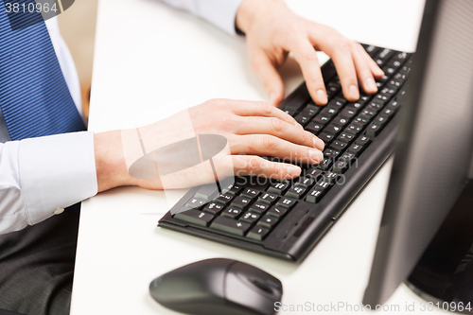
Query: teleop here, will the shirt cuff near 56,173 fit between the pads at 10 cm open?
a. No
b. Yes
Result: b
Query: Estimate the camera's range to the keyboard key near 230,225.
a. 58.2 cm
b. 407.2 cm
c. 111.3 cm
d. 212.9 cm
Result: a
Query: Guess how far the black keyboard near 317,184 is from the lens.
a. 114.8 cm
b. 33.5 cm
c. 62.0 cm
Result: c
